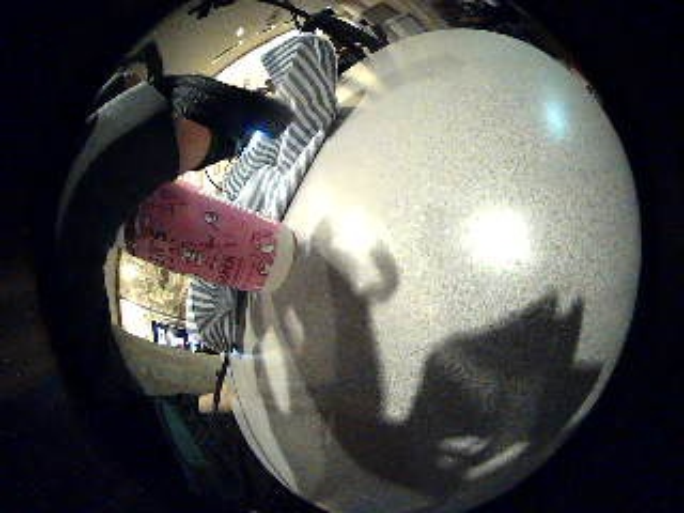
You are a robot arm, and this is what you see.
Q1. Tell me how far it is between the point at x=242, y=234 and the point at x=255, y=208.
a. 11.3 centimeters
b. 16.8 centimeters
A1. a

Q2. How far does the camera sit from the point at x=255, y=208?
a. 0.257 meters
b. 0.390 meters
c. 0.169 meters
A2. c

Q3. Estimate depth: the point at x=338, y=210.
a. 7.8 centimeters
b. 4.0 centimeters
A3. a

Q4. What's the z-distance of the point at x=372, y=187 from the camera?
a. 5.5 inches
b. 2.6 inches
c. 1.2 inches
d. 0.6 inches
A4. b

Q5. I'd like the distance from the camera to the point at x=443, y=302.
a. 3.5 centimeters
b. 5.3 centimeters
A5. a

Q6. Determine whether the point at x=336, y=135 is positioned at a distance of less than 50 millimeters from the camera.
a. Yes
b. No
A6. b

